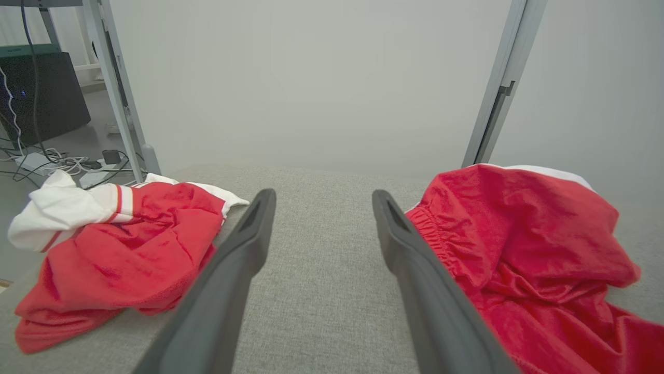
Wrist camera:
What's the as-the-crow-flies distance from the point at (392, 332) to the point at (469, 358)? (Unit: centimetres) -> Somewhere around 16.1 cm.
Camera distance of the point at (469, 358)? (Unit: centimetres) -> 5.1 cm from the camera.
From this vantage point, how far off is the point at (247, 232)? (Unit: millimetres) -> Roughly 80 mm from the viewpoint.
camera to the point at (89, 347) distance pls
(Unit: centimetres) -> About 17.6 cm.
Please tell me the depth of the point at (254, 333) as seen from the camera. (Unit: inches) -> About 7.5 in.
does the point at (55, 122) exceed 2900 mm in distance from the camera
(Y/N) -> N
